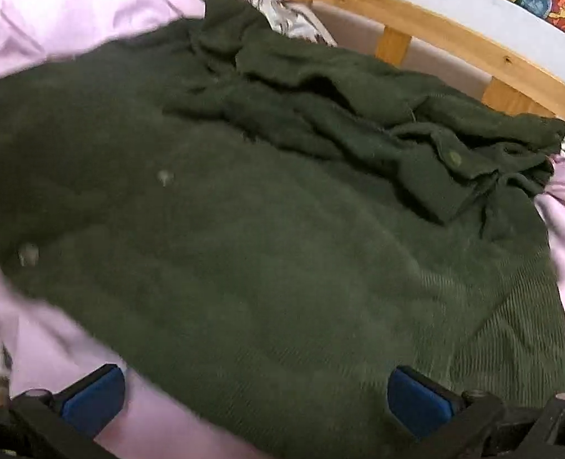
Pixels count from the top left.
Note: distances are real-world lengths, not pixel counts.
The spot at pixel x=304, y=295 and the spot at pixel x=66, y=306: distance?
126 millimeters

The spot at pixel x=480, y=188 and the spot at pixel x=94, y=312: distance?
319 millimeters

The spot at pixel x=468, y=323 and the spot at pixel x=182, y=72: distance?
414 millimeters

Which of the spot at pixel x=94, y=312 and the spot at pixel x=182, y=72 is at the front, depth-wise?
the spot at pixel x=94, y=312

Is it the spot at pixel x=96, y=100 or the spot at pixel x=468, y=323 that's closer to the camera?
the spot at pixel x=468, y=323

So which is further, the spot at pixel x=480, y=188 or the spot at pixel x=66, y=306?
the spot at pixel x=480, y=188

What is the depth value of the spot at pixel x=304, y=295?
227 millimeters

